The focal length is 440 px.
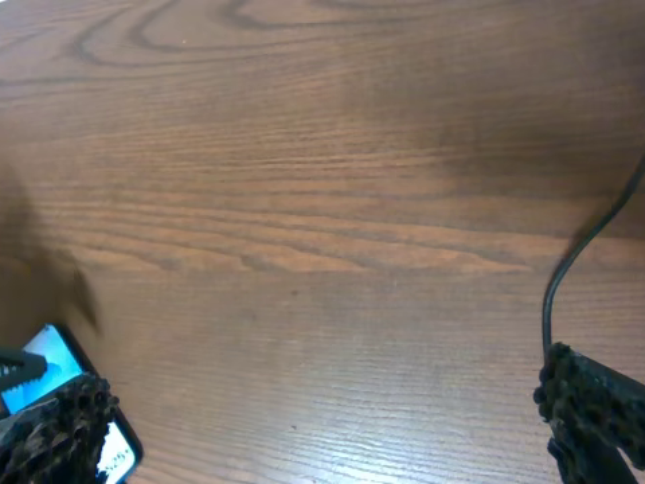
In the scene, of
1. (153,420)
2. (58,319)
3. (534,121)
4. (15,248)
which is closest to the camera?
(534,121)

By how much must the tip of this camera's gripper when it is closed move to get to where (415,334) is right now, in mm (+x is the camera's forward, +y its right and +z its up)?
(200, 66, -27)

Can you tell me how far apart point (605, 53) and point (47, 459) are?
1.183ft

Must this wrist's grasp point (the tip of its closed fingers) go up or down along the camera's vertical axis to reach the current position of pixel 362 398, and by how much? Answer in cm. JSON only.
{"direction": "down", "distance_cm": 7.2}

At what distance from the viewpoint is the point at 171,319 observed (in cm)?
35.9

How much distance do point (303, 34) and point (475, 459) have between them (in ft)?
1.140

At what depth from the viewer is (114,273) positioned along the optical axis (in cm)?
38.9

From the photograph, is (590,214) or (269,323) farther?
(269,323)

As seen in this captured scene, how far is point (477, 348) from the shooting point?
28.1cm

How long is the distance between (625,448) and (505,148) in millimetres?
264

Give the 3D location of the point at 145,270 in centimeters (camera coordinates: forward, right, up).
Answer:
(37.7, -15.6, -2.5)

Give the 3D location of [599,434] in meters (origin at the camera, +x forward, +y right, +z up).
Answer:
(0.072, 0.045, -0.031)

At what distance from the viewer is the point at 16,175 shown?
46.0 centimetres

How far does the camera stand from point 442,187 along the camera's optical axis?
309mm

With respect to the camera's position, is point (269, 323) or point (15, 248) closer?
point (269, 323)

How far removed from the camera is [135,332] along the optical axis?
0.369m

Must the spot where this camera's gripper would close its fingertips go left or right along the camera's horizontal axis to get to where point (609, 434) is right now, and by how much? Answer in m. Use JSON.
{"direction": "right", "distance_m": 0.049}

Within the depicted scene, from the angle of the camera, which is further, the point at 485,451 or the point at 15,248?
the point at 15,248

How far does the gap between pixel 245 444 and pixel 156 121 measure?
297 mm

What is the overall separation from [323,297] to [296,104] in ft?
0.533

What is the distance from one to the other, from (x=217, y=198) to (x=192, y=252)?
5.0cm

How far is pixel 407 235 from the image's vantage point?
1.018 feet

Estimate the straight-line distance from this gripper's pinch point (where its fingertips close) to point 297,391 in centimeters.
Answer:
23.0

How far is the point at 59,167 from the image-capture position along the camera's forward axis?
43.9cm

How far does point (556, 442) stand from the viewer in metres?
0.082

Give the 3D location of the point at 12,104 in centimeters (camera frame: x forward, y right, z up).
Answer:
(48.7, -35.9, 16.0)

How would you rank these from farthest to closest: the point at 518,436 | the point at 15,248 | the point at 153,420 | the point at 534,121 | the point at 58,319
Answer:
the point at 15,248, the point at 58,319, the point at 153,420, the point at 534,121, the point at 518,436
